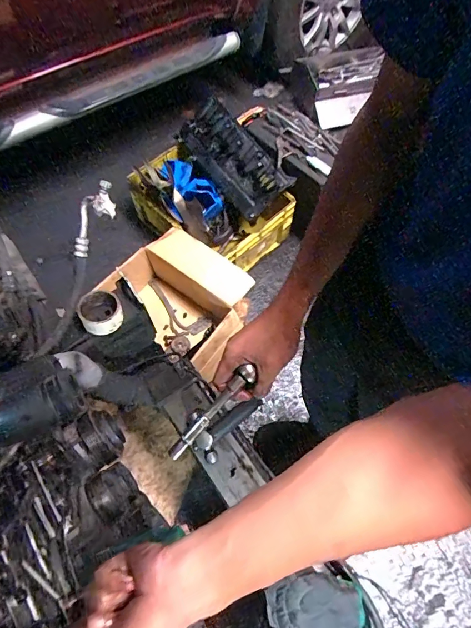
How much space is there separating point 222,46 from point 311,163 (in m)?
0.880

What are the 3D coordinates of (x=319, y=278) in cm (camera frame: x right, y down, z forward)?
(10.0, -4.3, 46.3)

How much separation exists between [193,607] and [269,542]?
83 mm

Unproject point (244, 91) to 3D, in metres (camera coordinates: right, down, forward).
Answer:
(0.051, -1.233, 2.144)

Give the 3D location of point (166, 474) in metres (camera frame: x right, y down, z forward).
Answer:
(-0.214, 0.497, 1.199)

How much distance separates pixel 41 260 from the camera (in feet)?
5.070

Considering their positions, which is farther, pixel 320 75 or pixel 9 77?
pixel 320 75

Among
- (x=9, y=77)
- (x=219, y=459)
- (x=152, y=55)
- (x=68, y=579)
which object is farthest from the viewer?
(x=152, y=55)

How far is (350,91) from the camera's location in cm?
152.5

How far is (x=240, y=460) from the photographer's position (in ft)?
2.726

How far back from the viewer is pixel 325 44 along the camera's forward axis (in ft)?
7.265

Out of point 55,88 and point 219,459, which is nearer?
point 219,459

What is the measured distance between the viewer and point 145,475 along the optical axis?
120.9cm

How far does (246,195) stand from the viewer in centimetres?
146.0

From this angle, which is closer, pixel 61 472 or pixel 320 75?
pixel 61 472

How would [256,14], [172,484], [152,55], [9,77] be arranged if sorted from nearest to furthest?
[172,484]
[9,77]
[152,55]
[256,14]

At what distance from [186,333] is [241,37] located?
149.4cm

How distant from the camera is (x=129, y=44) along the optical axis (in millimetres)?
1478

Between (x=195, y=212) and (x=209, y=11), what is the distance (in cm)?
89.1

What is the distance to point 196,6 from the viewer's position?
1544 millimetres

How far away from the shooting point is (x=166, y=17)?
1.489m

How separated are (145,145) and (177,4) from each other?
0.670 m

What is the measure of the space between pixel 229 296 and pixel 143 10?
105.7cm
